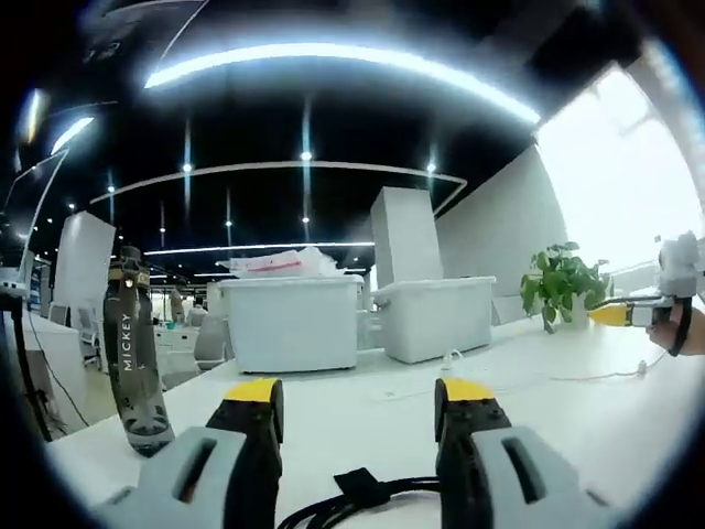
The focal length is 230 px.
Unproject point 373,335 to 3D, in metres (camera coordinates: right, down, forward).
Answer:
(0.063, 0.308, 1.028)

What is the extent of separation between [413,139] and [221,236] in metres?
4.266

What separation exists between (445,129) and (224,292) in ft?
9.259

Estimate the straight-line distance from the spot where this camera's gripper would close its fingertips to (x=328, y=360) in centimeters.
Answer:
55.7

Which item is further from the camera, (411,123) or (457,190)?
(457,190)

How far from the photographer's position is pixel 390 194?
10.367 feet

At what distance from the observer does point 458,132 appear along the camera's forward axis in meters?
2.317

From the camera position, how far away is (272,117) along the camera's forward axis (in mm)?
2032

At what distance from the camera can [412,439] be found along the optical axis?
0.228m

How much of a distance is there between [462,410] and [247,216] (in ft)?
15.200

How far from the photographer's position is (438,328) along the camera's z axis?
66.3cm

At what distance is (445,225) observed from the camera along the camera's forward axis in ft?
14.010

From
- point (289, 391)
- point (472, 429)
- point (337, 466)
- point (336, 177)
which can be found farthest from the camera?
point (336, 177)

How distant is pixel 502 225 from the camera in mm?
2748

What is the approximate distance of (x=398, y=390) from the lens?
42.2 cm

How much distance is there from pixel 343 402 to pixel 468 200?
3.886 m

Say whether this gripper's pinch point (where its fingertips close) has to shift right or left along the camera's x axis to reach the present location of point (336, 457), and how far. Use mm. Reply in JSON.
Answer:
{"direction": "left", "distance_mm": 24}

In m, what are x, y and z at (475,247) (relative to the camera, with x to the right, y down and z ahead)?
(1.832, -0.327, 3.360)

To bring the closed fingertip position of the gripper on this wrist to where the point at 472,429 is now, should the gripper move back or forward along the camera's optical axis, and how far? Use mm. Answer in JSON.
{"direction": "back", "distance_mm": 63}

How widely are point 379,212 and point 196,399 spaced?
10.707 ft

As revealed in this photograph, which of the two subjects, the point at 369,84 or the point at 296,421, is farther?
the point at 369,84

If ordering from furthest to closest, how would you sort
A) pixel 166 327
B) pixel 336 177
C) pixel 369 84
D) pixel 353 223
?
pixel 353 223 > pixel 336 177 > pixel 166 327 > pixel 369 84

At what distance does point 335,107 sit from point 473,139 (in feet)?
5.729

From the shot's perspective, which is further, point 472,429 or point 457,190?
point 457,190

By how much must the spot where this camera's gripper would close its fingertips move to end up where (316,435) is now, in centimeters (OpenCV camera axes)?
(-5.7, 18.0, 13.0)

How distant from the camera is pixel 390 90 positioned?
1825 mm

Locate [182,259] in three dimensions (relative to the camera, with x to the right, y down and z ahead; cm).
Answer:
(-452.2, -21.6, 462.2)
